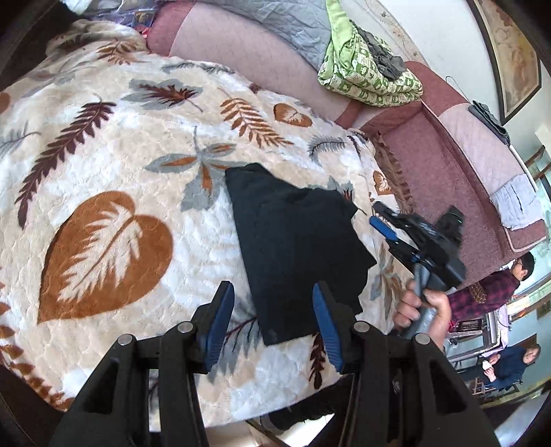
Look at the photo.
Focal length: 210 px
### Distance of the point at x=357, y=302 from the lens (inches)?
The depth is 10.4 inches.

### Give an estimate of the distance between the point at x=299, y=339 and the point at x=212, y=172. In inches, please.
About 9.1 inches.

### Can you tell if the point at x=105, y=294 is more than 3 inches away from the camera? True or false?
True.

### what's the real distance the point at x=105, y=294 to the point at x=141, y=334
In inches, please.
Roughly 1.8 inches in a straight line.

